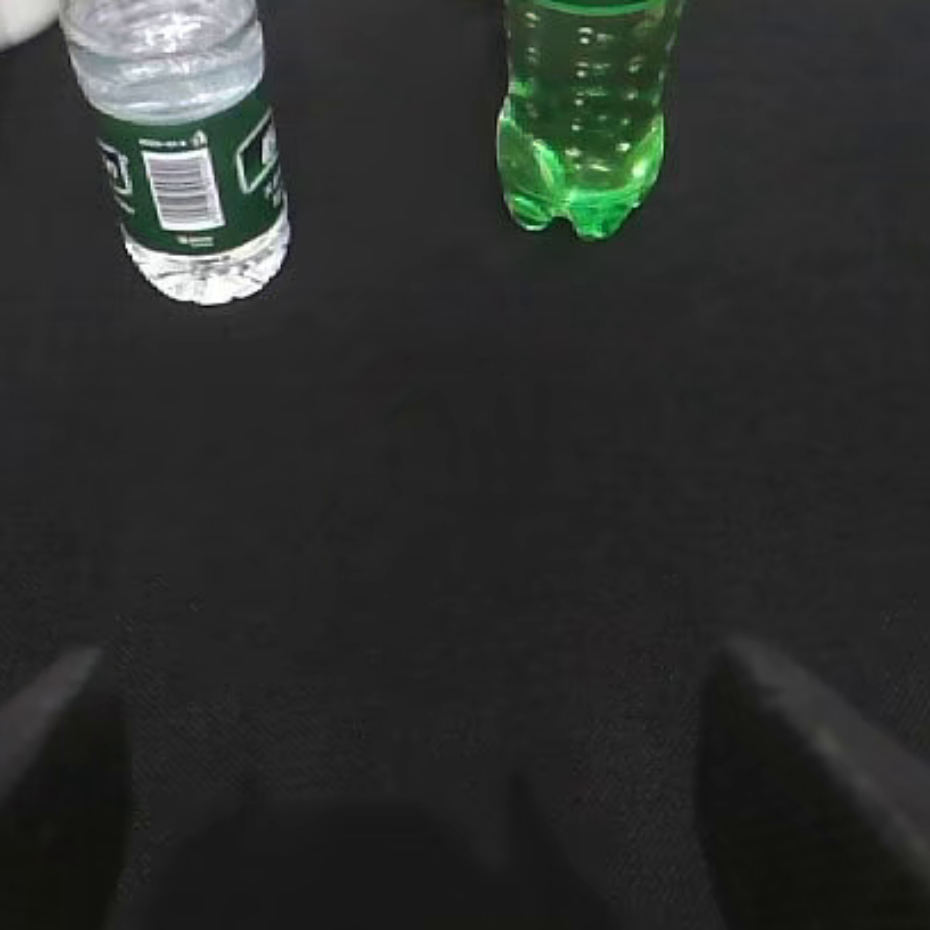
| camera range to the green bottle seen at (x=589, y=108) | 36.7 centimeters |
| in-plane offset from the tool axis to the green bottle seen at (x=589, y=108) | right: 6.2 centimeters; up: 3.7 centimeters |
